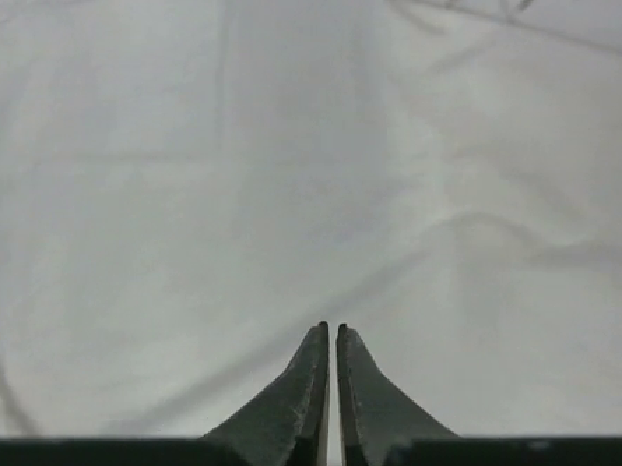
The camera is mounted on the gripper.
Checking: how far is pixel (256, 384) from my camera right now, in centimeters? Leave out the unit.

29.1

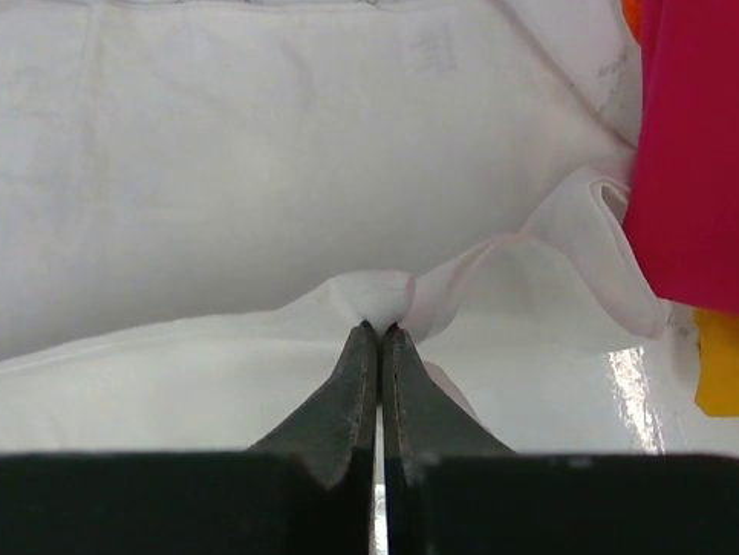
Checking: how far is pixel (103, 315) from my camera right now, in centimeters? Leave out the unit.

33.8

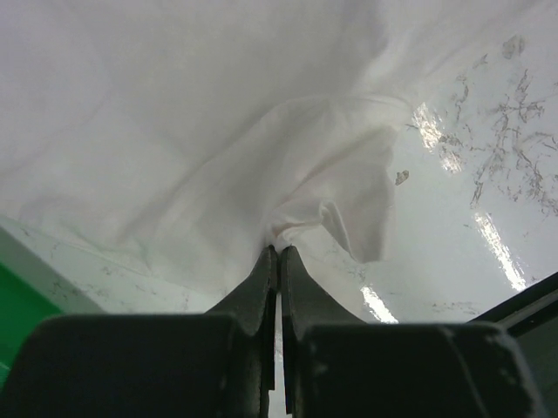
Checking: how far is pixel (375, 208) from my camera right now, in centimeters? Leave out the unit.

21.0

